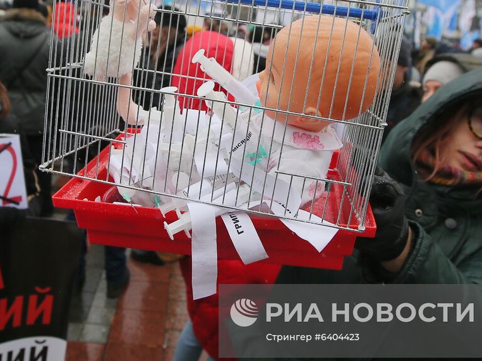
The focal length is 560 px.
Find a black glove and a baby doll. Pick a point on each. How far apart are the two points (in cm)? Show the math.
Black glove: pixel (386, 219), depth ≈ 72.5 cm
Baby doll: pixel (296, 111), depth ≈ 71.4 cm
Offset across the image ≈ 18.2 cm
Depth offset = 72.5 - 71.4 = 1.1 cm
Straight-line distance = sqrt(offset across the image^2 + depth offset^2) = sqrt(18.2^2 + 1.1^2) = 18.2 cm
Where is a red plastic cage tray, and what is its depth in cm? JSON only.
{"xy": [156, 236], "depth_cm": 73.8}
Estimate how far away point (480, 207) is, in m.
0.969
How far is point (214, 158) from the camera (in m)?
0.728
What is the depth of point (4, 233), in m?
1.142
